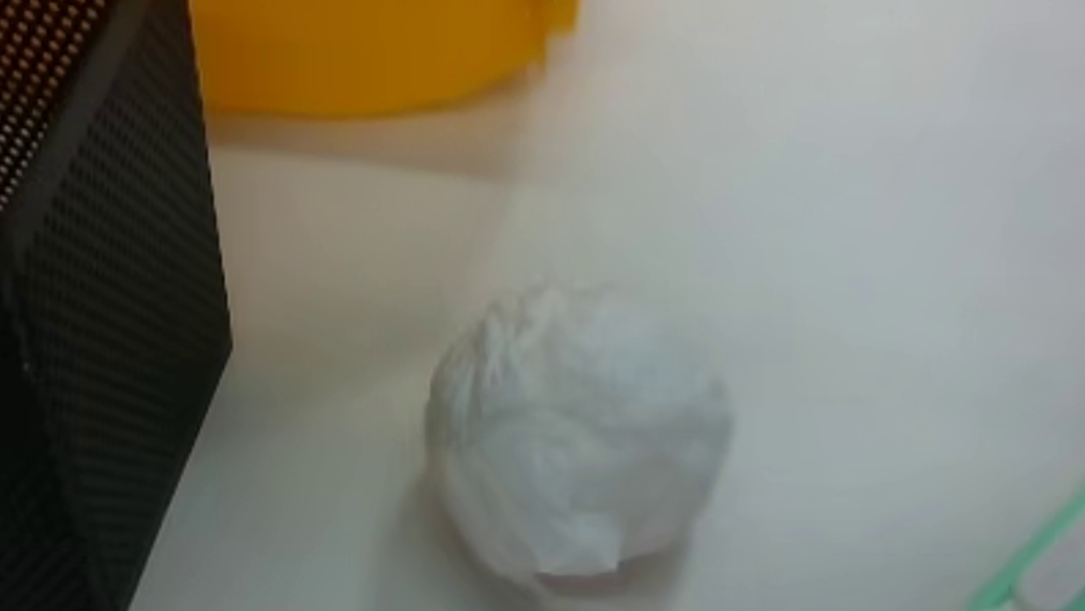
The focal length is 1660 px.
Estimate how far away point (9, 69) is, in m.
0.277
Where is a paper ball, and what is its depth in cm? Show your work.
Position in the image: (582, 434)
Edge pixels: (482, 561), (656, 318)
Size in pixels = √((656 − 482)² + (561 − 318)²) = 299 px
Physical size ≈ 5.0 cm
Distance = focal length × physical size ÷ size in pixels = 1660 × 5.0 ÷ 299 = 27.8 cm
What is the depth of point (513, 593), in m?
0.297
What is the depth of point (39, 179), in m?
0.214
